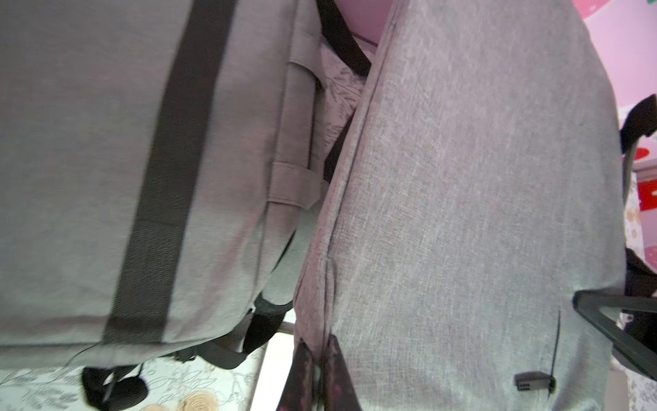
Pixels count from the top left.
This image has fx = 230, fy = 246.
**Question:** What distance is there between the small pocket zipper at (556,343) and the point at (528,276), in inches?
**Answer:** About 2.3 inches.

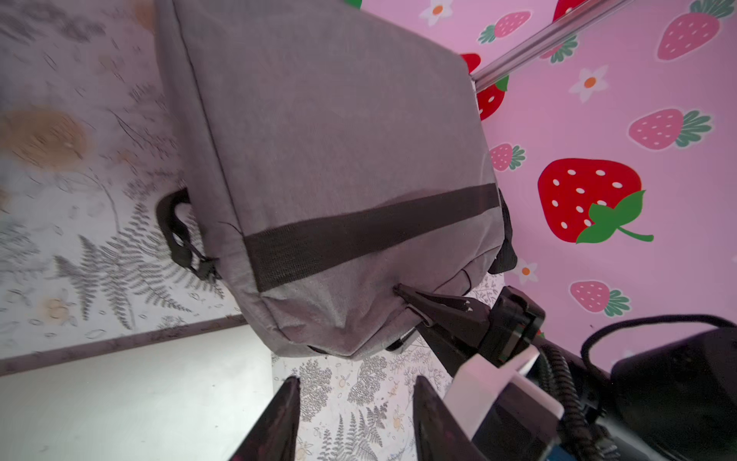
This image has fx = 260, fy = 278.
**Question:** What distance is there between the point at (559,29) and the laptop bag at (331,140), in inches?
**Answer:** About 25.2 inches.

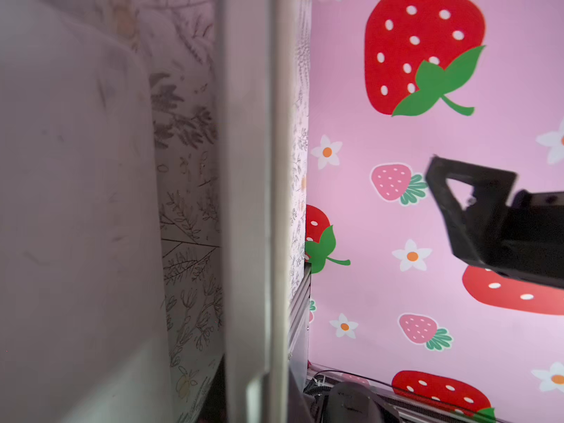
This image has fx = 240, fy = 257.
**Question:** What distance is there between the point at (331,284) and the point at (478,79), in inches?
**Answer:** About 16.7 inches.

